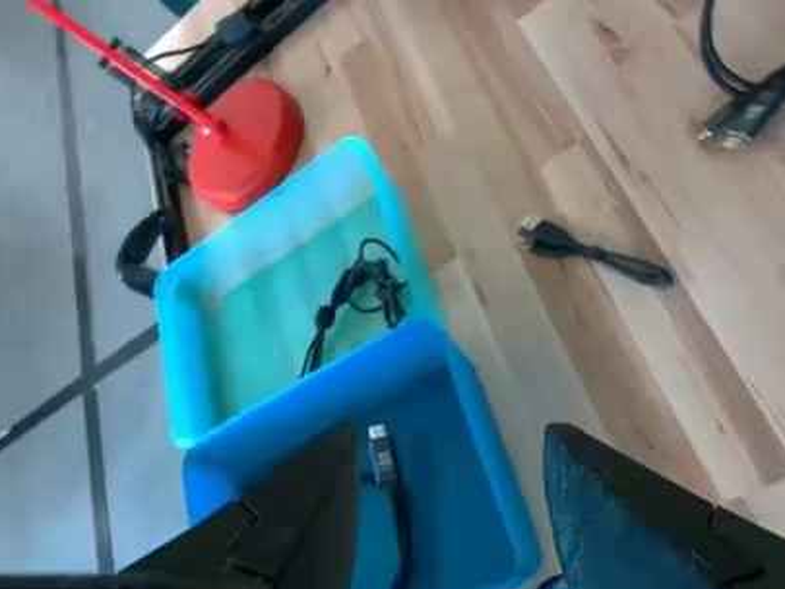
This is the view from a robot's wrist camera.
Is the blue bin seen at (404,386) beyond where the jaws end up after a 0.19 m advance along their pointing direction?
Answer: Yes.
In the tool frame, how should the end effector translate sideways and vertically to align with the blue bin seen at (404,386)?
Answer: Left: 0.010 m, down: 0.142 m.
